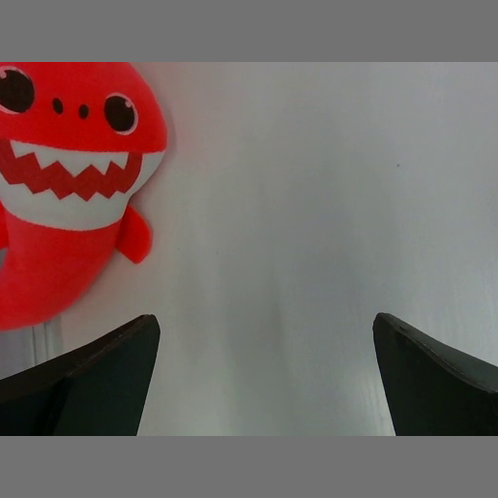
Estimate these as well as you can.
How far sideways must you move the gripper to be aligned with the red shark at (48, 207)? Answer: 0.129 m to the left
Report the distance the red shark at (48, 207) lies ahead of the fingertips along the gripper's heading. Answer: Approx. 0.091 m
